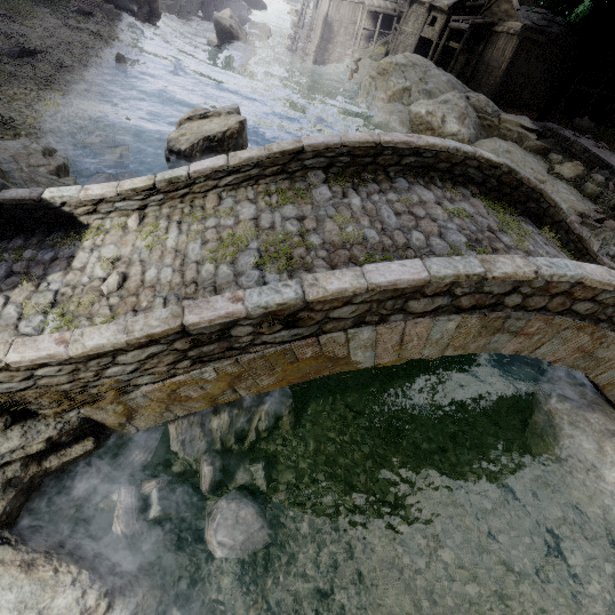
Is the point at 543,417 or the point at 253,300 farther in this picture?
the point at 543,417

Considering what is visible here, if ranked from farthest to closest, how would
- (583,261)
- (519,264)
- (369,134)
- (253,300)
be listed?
(583,261) > (369,134) > (519,264) > (253,300)

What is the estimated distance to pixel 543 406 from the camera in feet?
28.8

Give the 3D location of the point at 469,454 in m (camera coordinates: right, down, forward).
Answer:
(3.57, 3.22, 8.34)

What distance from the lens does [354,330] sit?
4.78m

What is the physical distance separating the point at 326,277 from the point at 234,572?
4.93m

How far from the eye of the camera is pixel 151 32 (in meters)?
29.8

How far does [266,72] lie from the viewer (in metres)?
33.4

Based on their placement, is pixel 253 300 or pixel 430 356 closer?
pixel 253 300

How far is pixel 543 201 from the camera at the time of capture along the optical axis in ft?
27.8

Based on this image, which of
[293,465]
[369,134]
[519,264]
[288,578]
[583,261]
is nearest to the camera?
[519,264]

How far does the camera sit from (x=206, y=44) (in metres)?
37.0

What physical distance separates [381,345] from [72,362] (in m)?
3.96

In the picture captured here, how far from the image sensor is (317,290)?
415 cm

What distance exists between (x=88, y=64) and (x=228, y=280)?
20.4 metres

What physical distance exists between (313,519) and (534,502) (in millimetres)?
4696

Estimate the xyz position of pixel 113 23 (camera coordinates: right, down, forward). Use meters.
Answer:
(-14.85, -21.78, 26.60)

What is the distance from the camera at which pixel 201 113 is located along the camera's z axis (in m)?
14.2

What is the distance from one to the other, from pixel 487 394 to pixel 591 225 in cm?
1029

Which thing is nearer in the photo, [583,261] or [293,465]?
[293,465]

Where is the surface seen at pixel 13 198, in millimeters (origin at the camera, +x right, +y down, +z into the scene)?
(-5439, -2023, 6553)

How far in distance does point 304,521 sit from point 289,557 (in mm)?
581

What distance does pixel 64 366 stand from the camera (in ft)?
14.8
